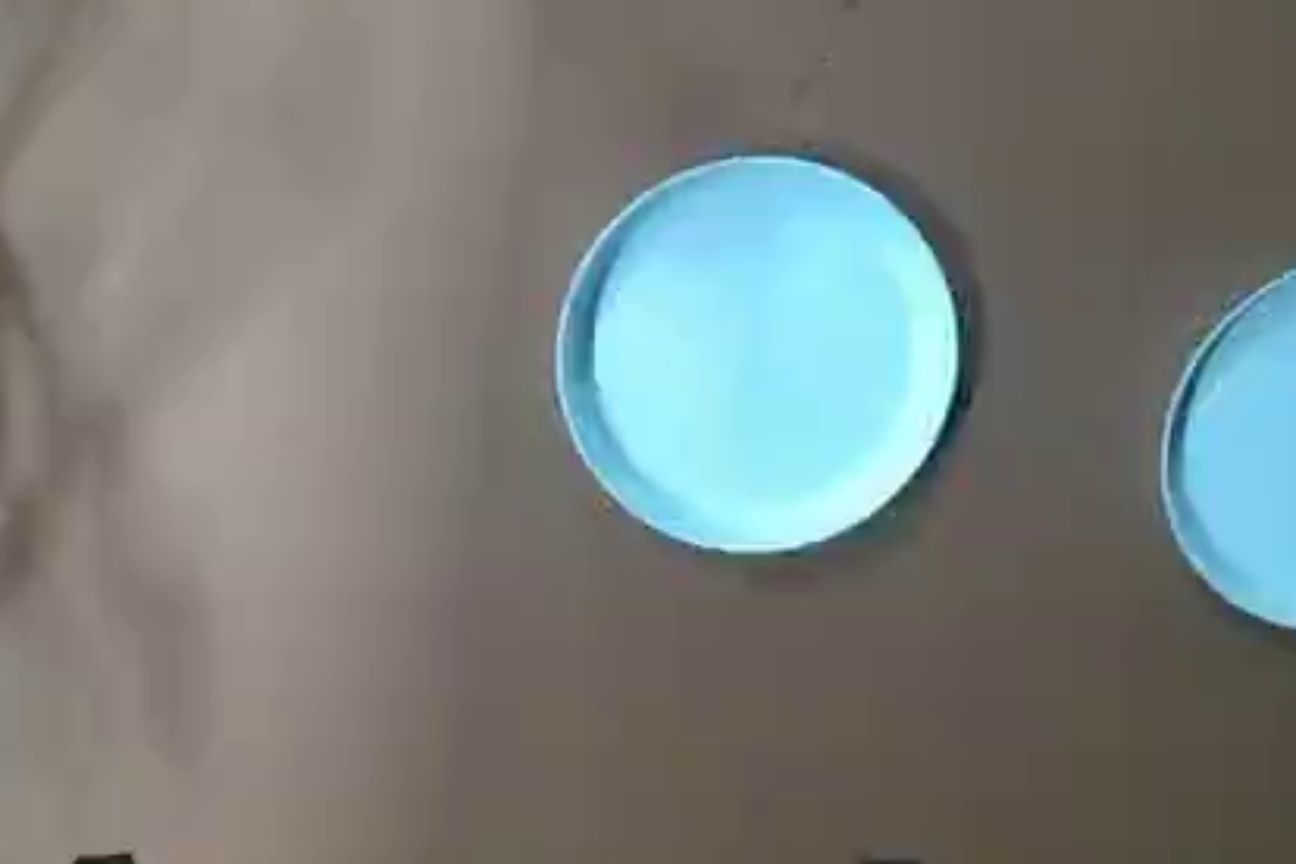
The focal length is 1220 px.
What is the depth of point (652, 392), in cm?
58.1
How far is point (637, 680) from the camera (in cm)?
61.5
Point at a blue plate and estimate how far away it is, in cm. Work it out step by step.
Pixel: (762, 317)
Edge pixels: (615, 496), (896, 215)
Apparent size = √((896 − 615)² + (496 − 215)²) = 397 px
Real size ≈ 18.4 cm
Depth = focal length × real size / apparent size = 1220 × 18.4 / 397 = 56.5 cm
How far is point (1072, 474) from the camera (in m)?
0.588
